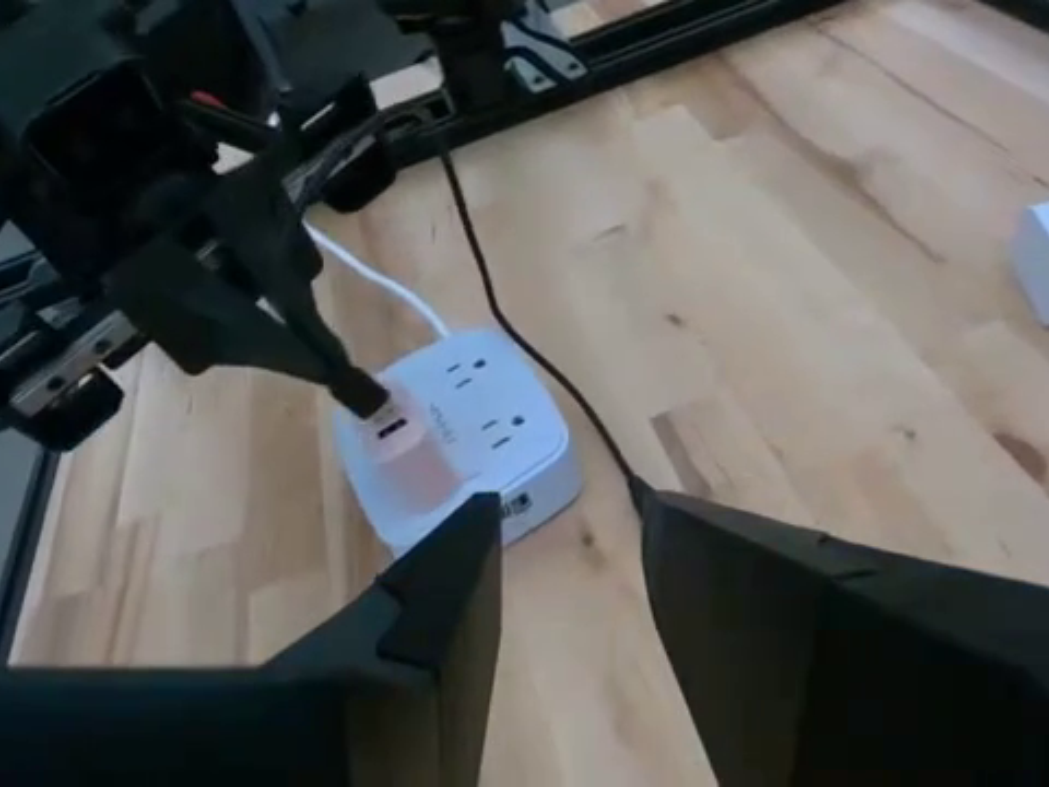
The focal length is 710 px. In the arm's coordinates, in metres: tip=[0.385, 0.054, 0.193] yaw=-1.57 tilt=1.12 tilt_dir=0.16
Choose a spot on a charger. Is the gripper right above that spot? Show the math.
Charger: at (411, 447)
Going straight down, the gripper lands: below the image
Offset right in the image ≈ -0.085 m
Offset up in the image ≈ 0.117 m
Image right, in the arm's axes = (cos(yaw), sin(yaw)) = (cos(-1.57), sin(-1.57)) = (0.001, -1.000)
Image up, in the arm's axes = (-sin(yaw), cos(yaw)) = (1.000, 0.001)
Move = offset right × image right + offset up × image up = -0.085 × (0.001, -1.000) + 0.117 × (1.000, 0.001) = (0.117, 0.085) m
New position = tip + move = (0.385, 0.054) + (0.117, 0.085) = (0.502, 0.139) m
Distance to move = √(0.117² + 0.085²) = 0.145 m
Lined up (within 0.02 m)? 0.145 ≥ 0.02, so no
